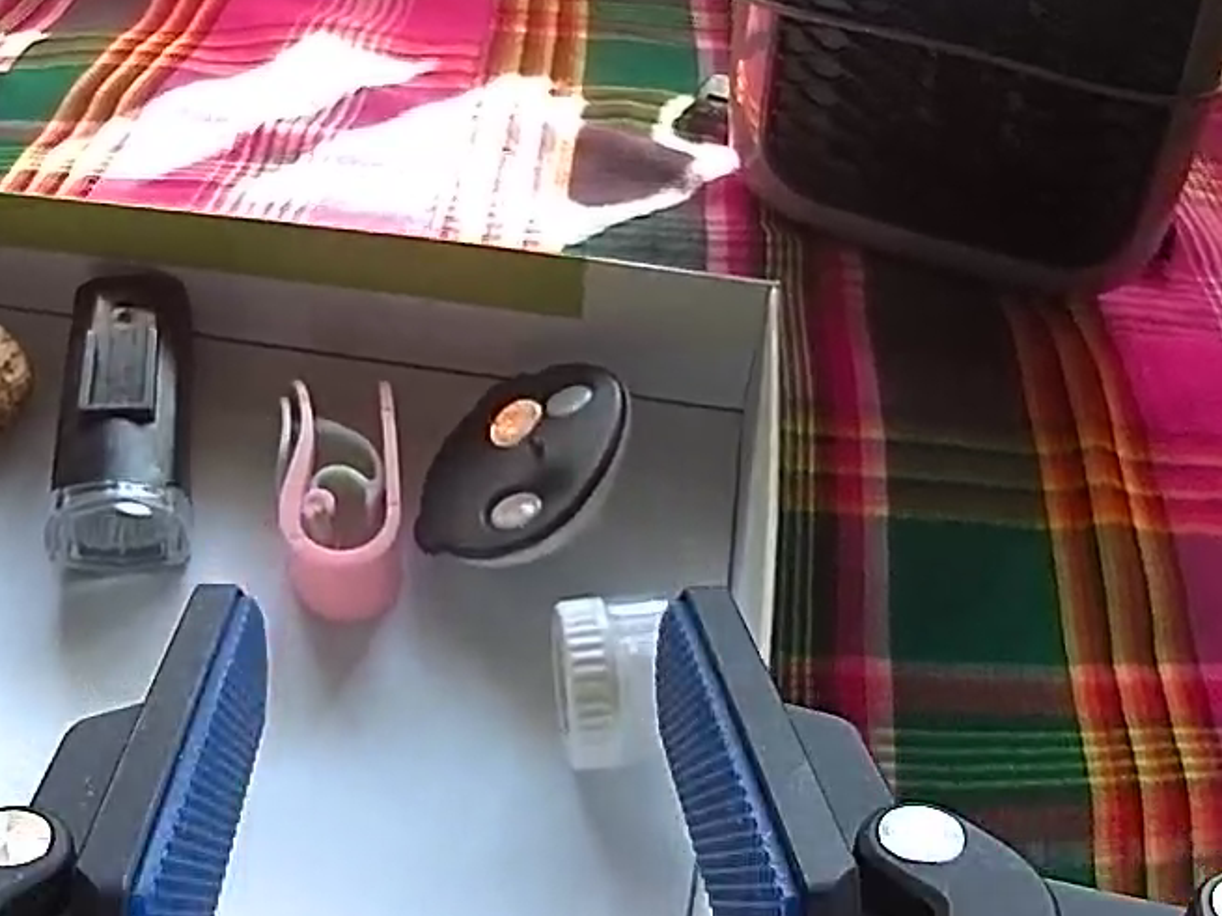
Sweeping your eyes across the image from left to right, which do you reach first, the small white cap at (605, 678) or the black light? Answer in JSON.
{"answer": "the black light"}

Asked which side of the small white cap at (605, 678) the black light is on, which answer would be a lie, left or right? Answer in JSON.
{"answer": "right"}

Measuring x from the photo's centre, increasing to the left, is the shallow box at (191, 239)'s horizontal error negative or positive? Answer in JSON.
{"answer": "positive"}

